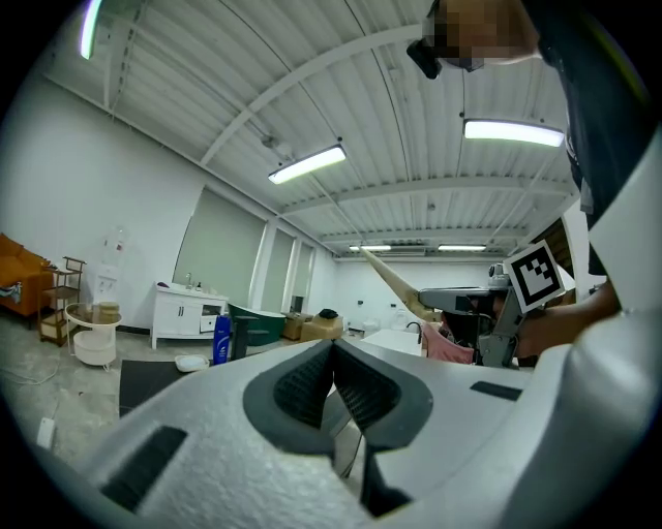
[INFO] distance camera to the spot at (409,234): 11.9 feet
[INFO] can see the blue bottle: yes
[INFO] true distance the spot at (312,211) to the spot at (471,270): 15.6 feet
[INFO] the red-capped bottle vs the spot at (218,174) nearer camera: no red-capped bottle in this image
